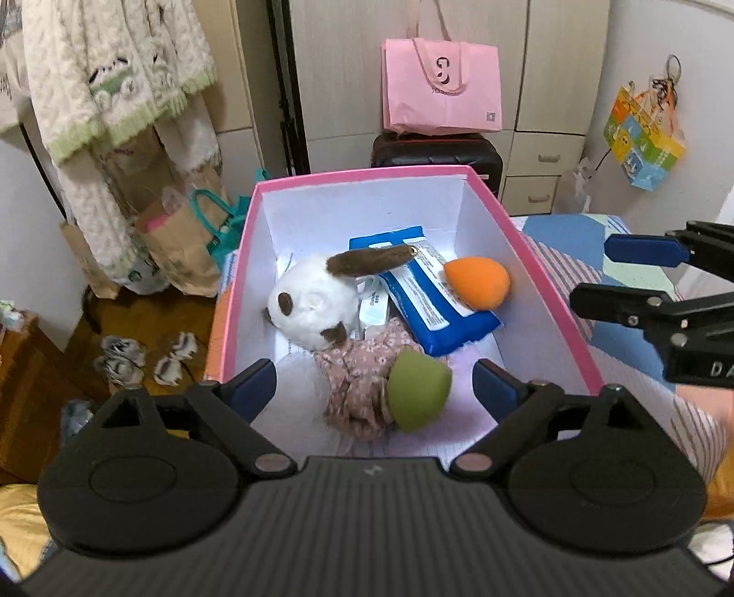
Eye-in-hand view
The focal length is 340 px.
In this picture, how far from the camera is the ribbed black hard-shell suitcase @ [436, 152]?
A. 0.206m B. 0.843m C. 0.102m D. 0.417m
B
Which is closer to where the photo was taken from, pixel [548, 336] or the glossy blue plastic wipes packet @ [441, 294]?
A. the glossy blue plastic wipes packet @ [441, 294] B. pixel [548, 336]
B
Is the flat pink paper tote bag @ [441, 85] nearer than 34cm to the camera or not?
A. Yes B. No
B
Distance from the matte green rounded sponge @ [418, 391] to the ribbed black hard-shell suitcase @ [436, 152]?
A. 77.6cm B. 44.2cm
A
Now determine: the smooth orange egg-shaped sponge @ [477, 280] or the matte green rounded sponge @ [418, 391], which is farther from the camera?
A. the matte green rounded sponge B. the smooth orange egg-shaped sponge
B
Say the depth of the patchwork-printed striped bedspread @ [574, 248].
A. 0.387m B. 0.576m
A
